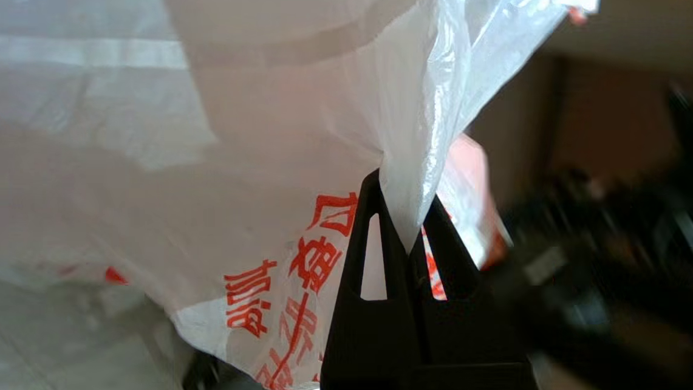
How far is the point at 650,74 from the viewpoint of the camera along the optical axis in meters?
0.71

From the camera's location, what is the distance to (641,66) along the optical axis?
0.71m

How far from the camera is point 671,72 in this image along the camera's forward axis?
676mm

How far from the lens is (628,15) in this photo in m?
0.71

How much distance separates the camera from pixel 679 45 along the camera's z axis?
65.4 centimetres

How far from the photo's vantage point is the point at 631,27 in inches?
28.01

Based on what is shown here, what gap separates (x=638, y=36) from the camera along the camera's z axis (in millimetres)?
704

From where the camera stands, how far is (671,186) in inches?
19.00

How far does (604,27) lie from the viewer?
29.58 inches
